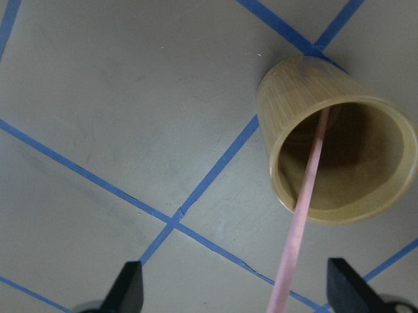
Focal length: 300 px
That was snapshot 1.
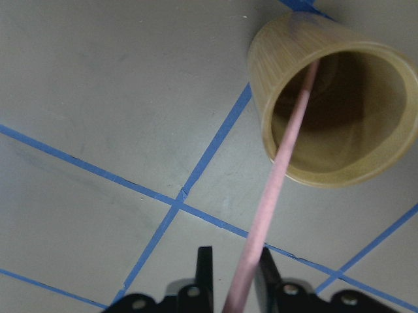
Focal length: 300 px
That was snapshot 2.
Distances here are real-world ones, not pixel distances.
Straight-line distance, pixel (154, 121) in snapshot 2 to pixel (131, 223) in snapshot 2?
0.144 m.
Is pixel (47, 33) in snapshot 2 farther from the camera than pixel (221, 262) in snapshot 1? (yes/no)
No.
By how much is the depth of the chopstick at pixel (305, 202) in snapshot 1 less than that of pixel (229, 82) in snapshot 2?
0.095 m.
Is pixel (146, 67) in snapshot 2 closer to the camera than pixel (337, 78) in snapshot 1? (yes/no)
No.
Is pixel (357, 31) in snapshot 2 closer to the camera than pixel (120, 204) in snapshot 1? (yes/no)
Yes.
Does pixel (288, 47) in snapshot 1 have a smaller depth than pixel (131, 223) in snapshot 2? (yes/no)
Yes.
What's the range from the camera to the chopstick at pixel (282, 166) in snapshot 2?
0.164 m.
